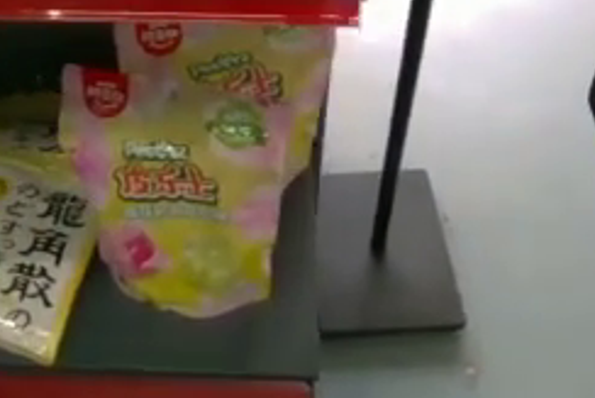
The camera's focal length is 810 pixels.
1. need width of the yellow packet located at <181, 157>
145 millimeters or so.
